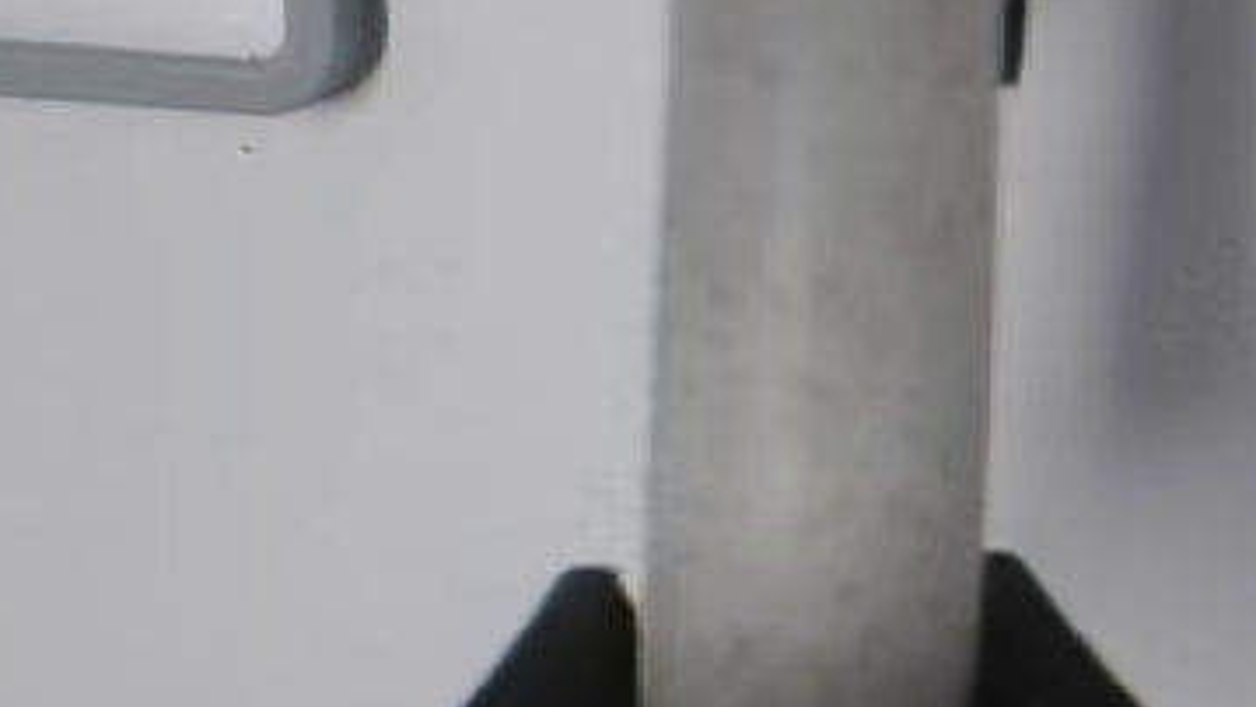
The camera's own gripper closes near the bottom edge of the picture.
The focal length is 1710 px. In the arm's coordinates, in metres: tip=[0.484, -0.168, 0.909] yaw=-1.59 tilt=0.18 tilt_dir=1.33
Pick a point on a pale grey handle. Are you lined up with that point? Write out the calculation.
Pale grey handle: at (827, 271)
Spot straight below the gripper: (787, 700)
Gap right in the image ~ 0.006 m
Gap up in the image ~ 0.040 m
Image right, in the arm's axes = (cos(yaw), sin(yaw)) = (cos(-1.59), sin(-1.59)) = (-0.019, -1.000)
Image up, in the arm's axes = (-sin(yaw), cos(yaw)) = (1.000, -0.019)
Move = gap right * image right + gap up * image up = 0.006 * (-0.019, -1.000) + 0.040 * (1.000, -0.019) = (0.040, -0.007) m
Goal = tip + move = (0.484, -0.168) + (0.040, -0.007) = (0.524, -0.175) m
Length of the move = sqrt(0.040**2 + (-0.007)**2) = 0.041 m
Lined up (within 0.02 m)? 0.041 >= 0.02, so no
